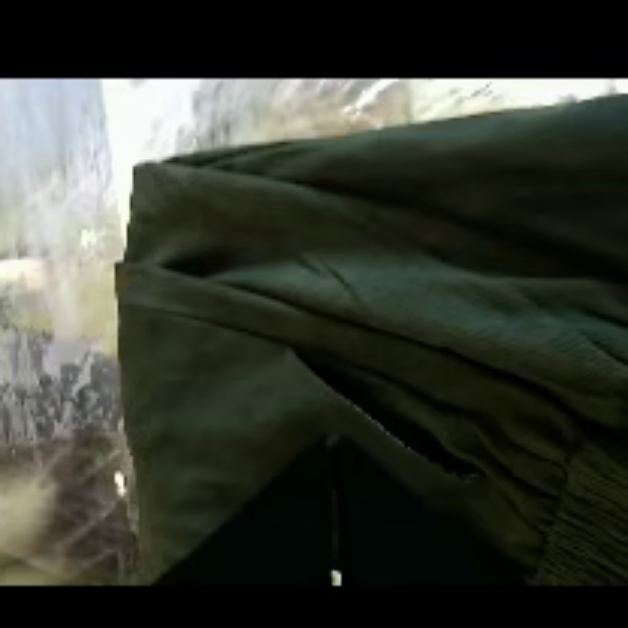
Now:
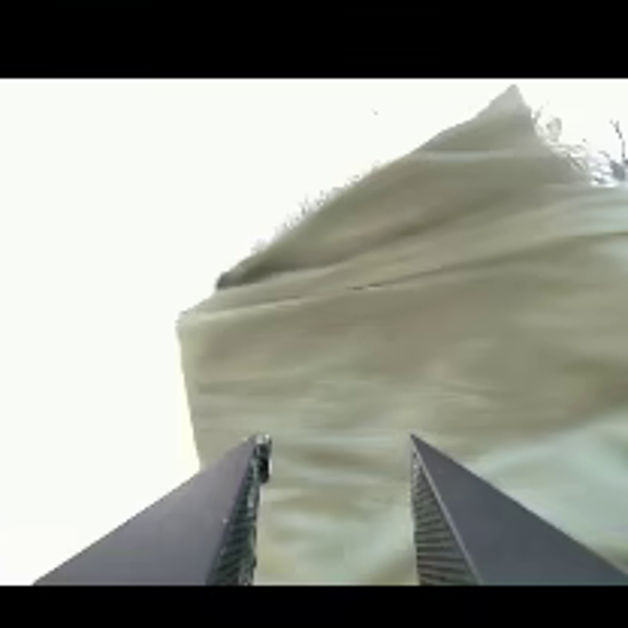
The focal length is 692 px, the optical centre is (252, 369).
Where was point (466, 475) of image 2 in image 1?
on the gripper
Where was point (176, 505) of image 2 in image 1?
on the gripper
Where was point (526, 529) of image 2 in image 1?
on the gripper
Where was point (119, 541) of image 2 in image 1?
on the gripper
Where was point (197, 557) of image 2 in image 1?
on the gripper
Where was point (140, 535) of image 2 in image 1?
on the gripper
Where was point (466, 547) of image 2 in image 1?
on the gripper
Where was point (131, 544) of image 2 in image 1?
on the gripper
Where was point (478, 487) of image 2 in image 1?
on the gripper
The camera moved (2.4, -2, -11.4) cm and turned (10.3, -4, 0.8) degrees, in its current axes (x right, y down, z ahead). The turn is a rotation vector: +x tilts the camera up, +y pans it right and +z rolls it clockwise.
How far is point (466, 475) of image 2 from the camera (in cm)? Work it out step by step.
In image 1: it moves with the camera, so can't triangulate
Estimated depth ~ 14.0 cm
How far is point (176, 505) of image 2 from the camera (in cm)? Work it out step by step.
In image 1: it moves with the camera, so can't triangulate
Estimated depth ~ 12.5 cm
